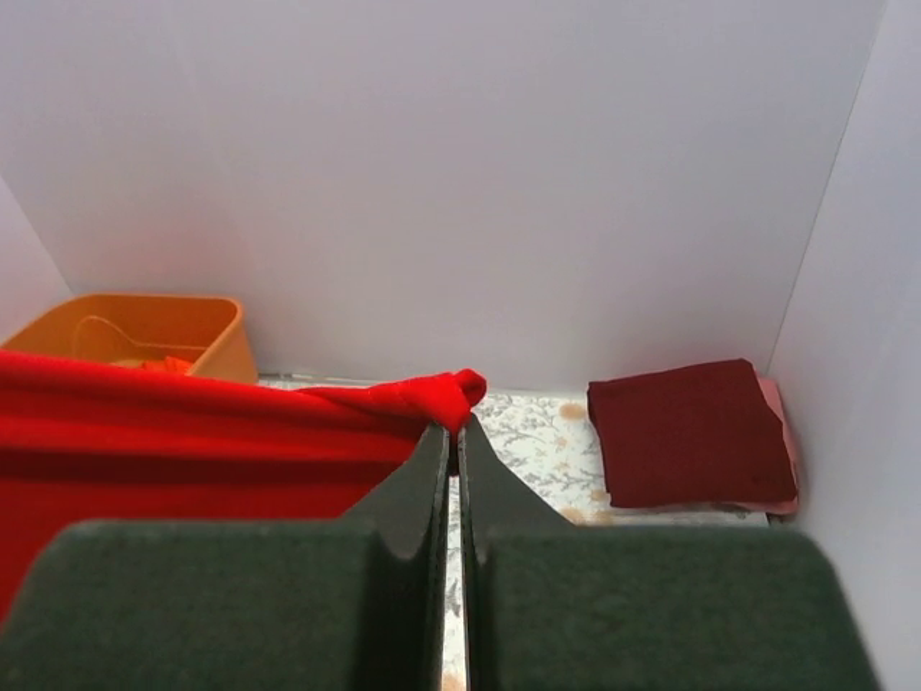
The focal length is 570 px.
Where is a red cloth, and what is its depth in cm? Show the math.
Pixel: (692, 435)
Edges: (604, 457), (781, 426)
Size in pixels = √((781 − 604)² + (457 − 426)²) = 180 px
Actual size ≈ 21.8 cm
Distance from the camera = focal length × actual size / size in pixels = 570 × 21.8 / 180 = 69.0 cm
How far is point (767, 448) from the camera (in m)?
0.682
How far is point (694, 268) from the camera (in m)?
0.764
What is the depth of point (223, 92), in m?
0.754
